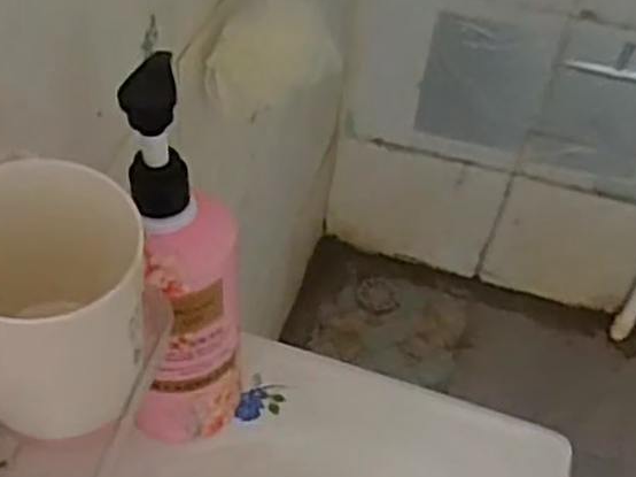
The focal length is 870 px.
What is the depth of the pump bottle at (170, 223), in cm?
49.7
